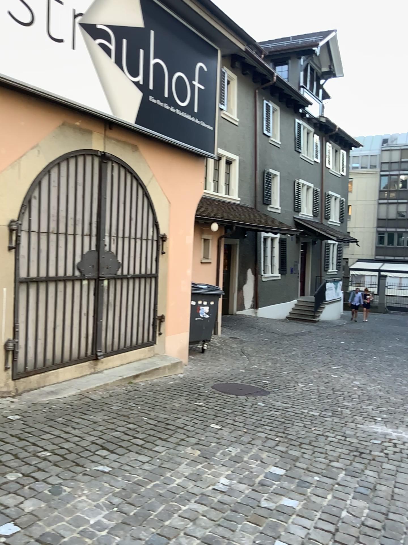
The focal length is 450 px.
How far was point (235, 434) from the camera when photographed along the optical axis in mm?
3932

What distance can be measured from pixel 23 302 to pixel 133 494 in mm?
2601

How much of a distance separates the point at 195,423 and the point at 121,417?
2.20ft

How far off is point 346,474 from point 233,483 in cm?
89

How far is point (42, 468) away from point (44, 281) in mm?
2323

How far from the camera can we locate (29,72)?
13.9ft

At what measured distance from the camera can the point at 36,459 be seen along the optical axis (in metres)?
3.03

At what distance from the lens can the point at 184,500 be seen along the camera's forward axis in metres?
2.69

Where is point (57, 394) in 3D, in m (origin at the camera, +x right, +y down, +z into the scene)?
(-1.48, 1.29, 4.59)

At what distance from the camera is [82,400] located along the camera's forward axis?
4.47 metres

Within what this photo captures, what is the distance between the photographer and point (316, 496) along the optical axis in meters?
2.91

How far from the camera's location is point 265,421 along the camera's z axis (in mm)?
4348

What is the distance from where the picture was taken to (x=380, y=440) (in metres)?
4.02

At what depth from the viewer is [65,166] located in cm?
498

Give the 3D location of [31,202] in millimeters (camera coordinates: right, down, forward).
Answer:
(-1758, -658, 4641)

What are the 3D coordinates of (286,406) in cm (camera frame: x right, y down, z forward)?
(90, 151, 489)
